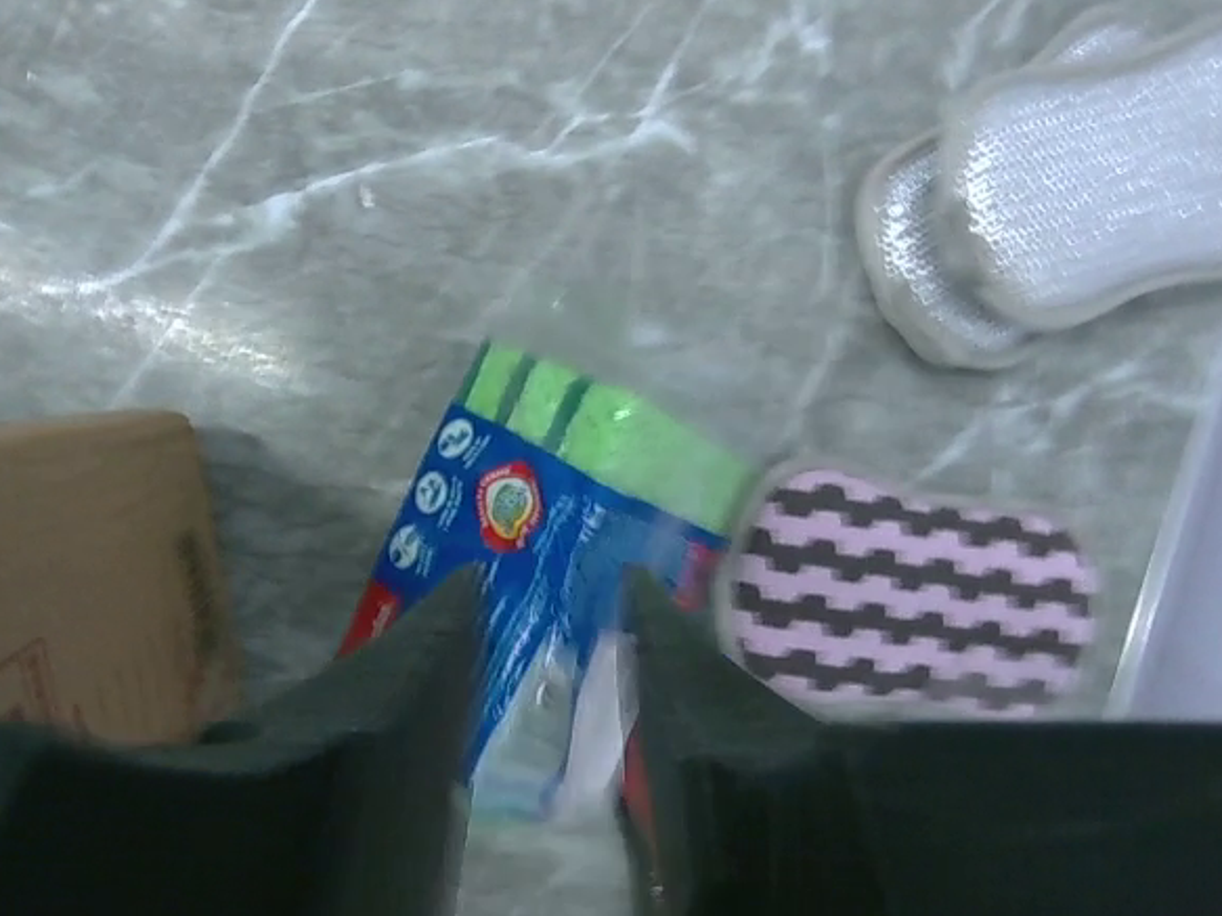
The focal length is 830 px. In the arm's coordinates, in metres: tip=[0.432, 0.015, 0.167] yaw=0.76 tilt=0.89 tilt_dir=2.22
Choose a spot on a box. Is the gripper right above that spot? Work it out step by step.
Box: at (57, 585)
Spot straight below the gripper: (513, 534)
Gap right in the image ≈ -0.095 m
Gap up in the image ≈ -0.002 m
Image right, in the arm's axes = (cos(yaw), sin(yaw)) = (cos(0.76), sin(0.76)) = (0.725, 0.689)
Image up, in the arm's axes = (-sin(yaw), cos(yaw)) = (-0.689, 0.725)
Move = gap right × image right + gap up × image up = -0.095 × (0.725, 0.689) + (-0.002) × (-0.689, 0.725) = (-0.067, -0.067) m
New position = tip + move = (0.432, 0.015) + (-0.067, -0.067) = (0.365, -0.052) m
Distance to move = √((-0.067)² + (-0.067)²) = 0.095 m
Lined up (within 0.02 m)? 0.095 ≥ 0.02, so no
